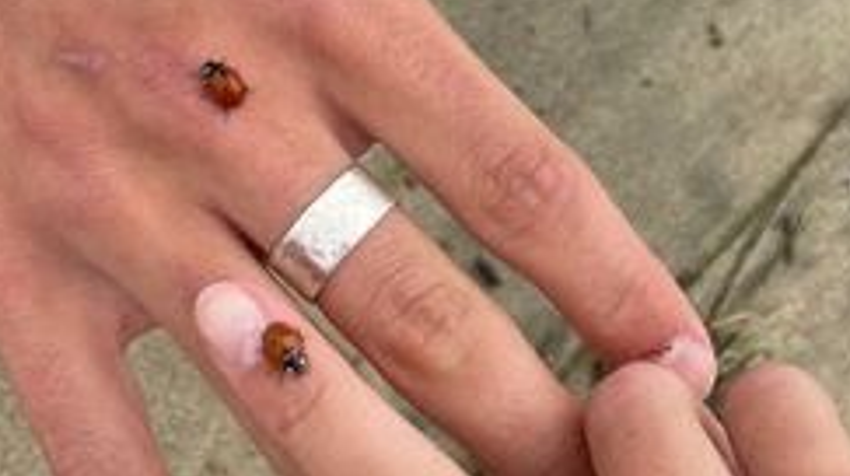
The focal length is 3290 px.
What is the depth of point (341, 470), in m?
0.503
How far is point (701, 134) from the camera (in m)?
0.717
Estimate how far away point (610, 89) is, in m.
0.724
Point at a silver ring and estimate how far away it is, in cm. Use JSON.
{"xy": [327, 232], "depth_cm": 51.6}
